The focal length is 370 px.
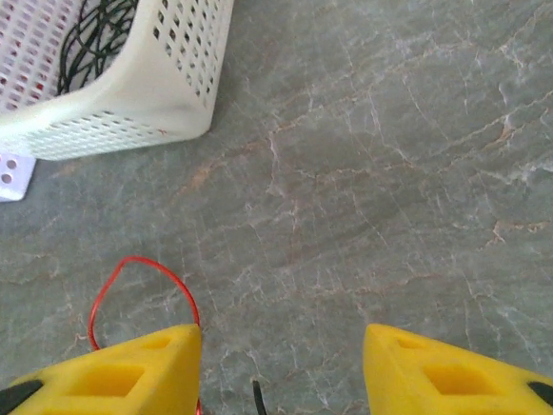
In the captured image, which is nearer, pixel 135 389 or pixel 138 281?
pixel 135 389

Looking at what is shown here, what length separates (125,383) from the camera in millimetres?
72

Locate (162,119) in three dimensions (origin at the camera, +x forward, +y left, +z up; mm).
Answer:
(237, 73, 56)

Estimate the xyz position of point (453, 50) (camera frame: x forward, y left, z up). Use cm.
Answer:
(21.3, -10.4, 9.2)

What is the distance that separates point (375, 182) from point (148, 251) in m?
0.170

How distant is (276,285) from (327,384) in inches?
2.34

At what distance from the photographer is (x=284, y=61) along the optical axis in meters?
0.272

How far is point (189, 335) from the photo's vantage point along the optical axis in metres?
0.083

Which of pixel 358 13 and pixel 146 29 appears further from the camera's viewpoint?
pixel 358 13

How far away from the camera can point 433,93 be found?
211 millimetres

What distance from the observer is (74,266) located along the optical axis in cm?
30.7

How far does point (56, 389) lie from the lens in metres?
0.062

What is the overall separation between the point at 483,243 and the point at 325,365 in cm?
9.9

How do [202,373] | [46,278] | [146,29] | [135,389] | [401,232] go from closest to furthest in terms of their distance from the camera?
[135,389], [146,29], [401,232], [202,373], [46,278]

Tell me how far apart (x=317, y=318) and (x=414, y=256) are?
61 millimetres

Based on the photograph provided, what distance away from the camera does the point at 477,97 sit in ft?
0.652

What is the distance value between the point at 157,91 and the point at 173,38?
0.112 feet

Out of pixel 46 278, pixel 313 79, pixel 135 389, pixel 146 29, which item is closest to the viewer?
pixel 135 389

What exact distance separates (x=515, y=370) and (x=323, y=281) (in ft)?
0.463

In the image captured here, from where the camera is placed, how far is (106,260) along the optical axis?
0.292m

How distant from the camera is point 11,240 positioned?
1.187 feet

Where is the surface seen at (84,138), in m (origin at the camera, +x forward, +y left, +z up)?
(0.268, 0.139, 0.050)

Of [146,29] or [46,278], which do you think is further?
[46,278]
